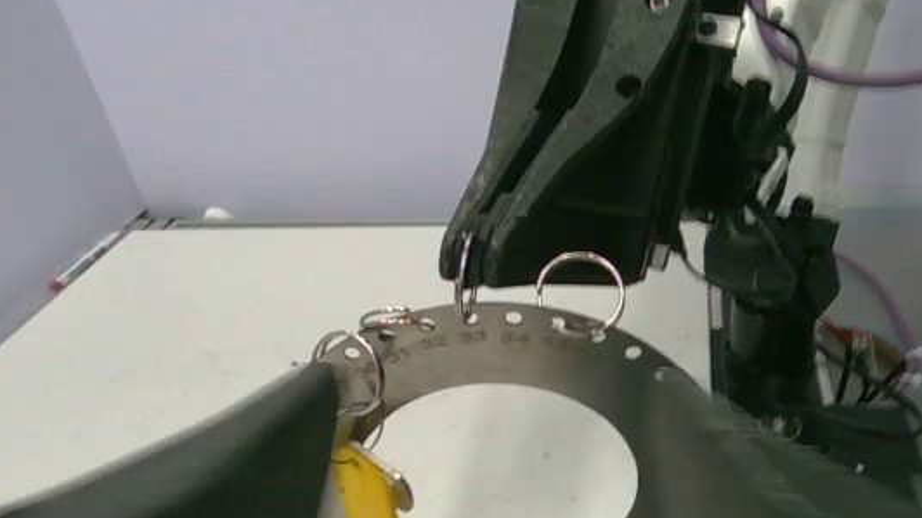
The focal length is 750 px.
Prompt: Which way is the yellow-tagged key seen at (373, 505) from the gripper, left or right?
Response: That's left.

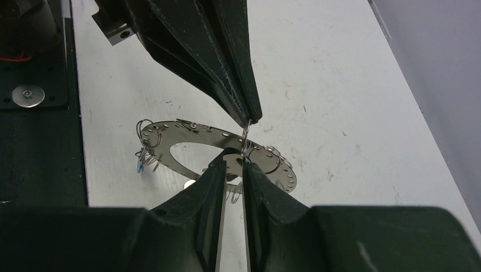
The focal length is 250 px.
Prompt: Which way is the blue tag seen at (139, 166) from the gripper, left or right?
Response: That's left.

